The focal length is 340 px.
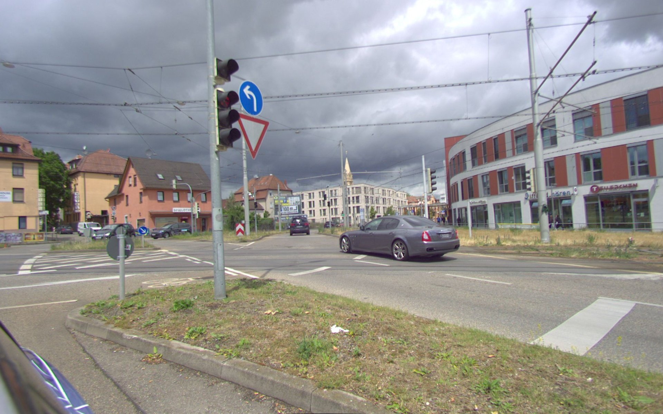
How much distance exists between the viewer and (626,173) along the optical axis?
28997 millimetres

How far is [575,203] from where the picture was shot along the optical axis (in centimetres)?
3234

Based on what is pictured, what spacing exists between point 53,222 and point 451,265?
232 feet

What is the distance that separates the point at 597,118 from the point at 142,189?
5185cm

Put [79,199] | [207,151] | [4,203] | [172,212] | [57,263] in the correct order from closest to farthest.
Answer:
[207,151] → [57,263] → [4,203] → [172,212] → [79,199]

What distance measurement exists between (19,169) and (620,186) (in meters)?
57.3

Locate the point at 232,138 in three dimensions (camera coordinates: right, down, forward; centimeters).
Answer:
(-151, -106, 557)

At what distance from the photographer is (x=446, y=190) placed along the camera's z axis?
70537mm

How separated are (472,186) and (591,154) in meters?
16.4

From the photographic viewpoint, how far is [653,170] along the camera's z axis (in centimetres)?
2761

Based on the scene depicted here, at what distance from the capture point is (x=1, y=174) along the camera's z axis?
34.5 meters

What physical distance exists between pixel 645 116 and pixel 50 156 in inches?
3509

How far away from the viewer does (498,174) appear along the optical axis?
4097 cm

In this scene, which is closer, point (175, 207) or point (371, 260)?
point (371, 260)

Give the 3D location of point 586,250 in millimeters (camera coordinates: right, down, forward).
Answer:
(10073, 1700, 13332)

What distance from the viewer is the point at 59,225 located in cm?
6105

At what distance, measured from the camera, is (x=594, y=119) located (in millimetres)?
30924

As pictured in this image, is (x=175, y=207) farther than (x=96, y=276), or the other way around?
(x=175, y=207)

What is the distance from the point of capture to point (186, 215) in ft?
160

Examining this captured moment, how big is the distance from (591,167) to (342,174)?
2388 centimetres

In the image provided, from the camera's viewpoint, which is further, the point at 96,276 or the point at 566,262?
the point at 566,262

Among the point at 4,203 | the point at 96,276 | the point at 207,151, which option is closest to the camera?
the point at 207,151

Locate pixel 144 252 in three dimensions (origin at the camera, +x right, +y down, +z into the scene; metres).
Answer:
(-8.66, 2.15, 16.43)
